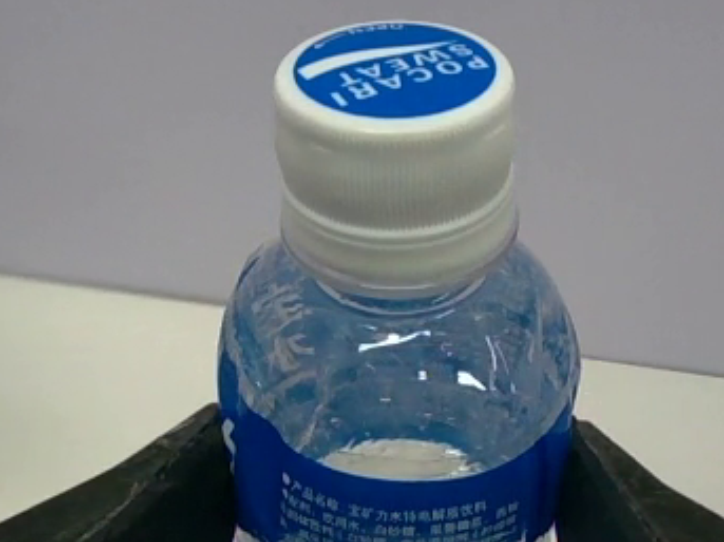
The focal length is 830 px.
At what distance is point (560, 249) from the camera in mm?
674

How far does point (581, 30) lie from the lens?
1.679ft

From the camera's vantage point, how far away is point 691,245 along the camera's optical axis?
663 mm

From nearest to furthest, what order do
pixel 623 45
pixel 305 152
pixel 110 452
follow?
1. pixel 305 152
2. pixel 623 45
3. pixel 110 452

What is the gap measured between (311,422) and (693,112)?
1.693 ft

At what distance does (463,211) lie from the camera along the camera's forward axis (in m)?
0.104

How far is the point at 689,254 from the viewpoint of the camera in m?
0.670

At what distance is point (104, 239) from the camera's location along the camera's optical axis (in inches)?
26.87

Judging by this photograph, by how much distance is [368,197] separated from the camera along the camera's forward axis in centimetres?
10.0

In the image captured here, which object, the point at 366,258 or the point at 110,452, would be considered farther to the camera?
the point at 110,452

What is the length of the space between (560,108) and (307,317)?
1.566ft

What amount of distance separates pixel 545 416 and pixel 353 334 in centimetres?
3.0

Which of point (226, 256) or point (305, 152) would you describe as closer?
point (305, 152)

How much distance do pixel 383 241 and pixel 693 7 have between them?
0.464 metres

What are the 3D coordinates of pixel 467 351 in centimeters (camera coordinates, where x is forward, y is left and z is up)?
(11.6, -1.5, -1.1)

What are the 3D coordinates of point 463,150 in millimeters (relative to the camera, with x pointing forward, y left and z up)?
(98, -12, 14)

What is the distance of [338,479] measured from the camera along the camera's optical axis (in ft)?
0.370

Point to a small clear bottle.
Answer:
[397,517]
